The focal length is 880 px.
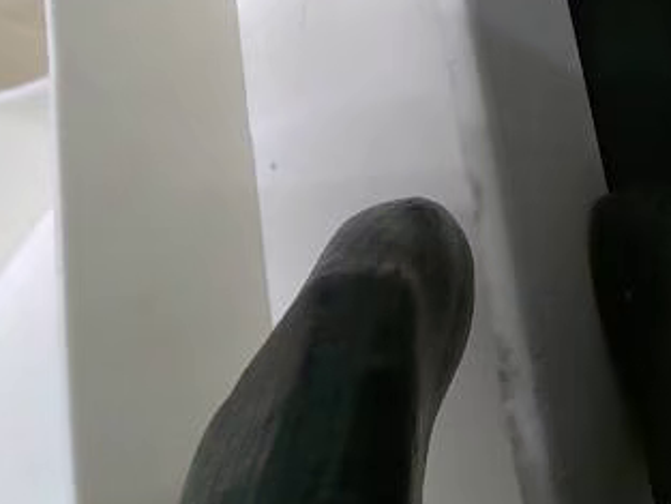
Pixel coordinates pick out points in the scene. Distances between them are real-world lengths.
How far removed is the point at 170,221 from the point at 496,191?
7.3cm

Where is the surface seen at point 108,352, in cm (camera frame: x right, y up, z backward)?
(-3.1, -1.4, -12.8)

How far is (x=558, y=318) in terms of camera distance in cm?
8.4

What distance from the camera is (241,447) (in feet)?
0.215

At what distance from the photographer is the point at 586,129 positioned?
10.8cm

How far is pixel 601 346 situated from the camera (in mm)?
90

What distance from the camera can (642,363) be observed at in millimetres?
83

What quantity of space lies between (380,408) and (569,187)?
44 mm

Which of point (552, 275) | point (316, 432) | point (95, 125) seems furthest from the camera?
point (95, 125)

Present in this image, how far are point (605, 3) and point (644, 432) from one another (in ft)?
0.199

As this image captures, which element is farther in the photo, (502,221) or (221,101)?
(221,101)

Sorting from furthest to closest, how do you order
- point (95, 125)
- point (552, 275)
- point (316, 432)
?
point (95, 125) → point (552, 275) → point (316, 432)

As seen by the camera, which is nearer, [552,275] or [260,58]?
[552,275]

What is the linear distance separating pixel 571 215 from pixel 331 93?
0.065 meters

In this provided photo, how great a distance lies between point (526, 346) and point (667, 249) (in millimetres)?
16

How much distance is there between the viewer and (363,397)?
0.212 ft

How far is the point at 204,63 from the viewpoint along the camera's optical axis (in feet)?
0.520

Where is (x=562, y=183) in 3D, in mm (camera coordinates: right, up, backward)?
(25, 8, -96)

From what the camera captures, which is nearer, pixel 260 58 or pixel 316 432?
pixel 316 432

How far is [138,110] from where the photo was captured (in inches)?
5.73

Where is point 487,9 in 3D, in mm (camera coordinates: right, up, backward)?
(16, 26, -92)

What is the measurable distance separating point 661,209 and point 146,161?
0.285 ft

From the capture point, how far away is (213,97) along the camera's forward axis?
0.516 ft
